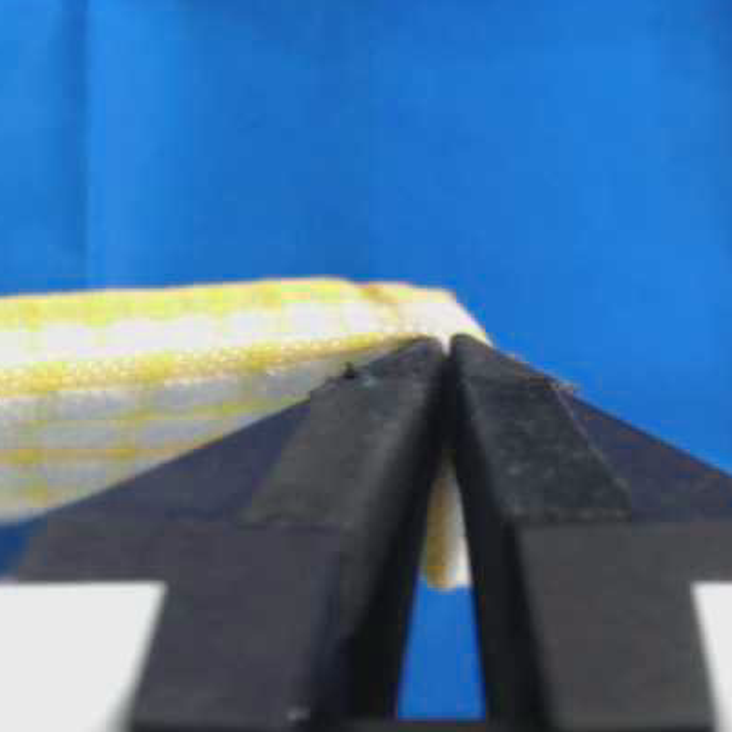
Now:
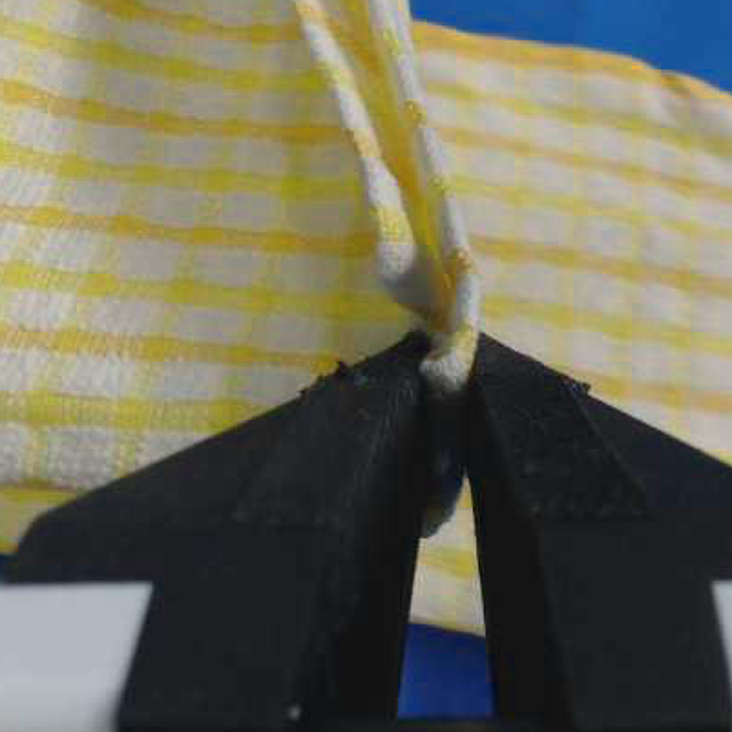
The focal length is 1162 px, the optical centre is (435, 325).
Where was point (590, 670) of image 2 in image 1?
on the gripper
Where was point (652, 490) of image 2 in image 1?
on the gripper
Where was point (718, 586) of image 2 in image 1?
on the gripper
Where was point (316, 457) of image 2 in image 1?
on the gripper
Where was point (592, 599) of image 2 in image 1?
on the gripper
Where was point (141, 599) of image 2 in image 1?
on the gripper
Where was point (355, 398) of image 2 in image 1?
on the gripper
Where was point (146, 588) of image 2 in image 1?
on the gripper
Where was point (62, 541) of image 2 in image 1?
on the gripper
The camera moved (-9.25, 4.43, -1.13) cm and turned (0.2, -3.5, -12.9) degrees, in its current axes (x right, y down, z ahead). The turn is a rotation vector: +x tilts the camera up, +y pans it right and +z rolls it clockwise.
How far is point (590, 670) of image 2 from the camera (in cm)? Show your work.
Same point in image 1: it moves with the camera, so can't triangulate
Depth: about 6.6 cm
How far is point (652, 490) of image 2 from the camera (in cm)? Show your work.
Same point in image 1: it moves with the camera, so can't triangulate
Depth: about 8.5 cm
